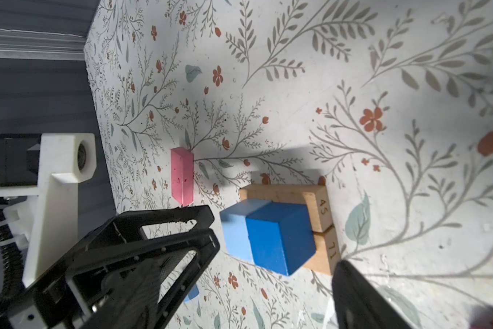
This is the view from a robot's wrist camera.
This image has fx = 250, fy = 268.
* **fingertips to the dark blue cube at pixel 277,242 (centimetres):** 5.3
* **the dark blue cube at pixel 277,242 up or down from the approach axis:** down
